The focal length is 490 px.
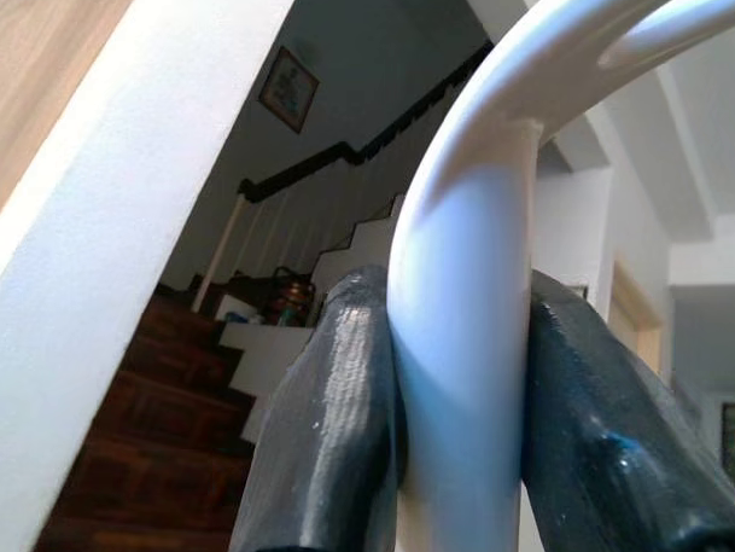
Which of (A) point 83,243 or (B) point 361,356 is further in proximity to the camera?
(A) point 83,243

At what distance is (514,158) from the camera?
6.3 centimetres

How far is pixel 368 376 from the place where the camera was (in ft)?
0.20

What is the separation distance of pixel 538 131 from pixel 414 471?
0.164ft

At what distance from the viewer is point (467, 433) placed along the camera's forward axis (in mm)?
69

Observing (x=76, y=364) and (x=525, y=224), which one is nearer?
(x=525, y=224)

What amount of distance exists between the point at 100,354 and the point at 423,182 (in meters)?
0.61

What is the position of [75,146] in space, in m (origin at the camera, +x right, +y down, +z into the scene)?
(-0.348, -0.154, 0.573)

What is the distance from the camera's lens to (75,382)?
556mm

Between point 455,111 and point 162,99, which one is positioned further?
point 162,99

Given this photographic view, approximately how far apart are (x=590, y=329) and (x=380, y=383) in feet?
0.10

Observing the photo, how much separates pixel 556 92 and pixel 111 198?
63.4cm

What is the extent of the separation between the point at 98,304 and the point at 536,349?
24.13 inches

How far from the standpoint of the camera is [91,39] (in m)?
0.90

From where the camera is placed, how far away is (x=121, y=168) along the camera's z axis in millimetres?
600

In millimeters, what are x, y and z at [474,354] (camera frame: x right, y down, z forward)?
(15, 11, 68)

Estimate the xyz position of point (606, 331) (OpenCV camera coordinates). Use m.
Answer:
(0.034, 0.008, 0.070)

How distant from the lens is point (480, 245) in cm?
6.5

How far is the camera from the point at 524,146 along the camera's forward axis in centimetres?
6.3

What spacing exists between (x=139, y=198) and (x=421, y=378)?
629mm

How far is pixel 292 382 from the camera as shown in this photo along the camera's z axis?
0.204 feet
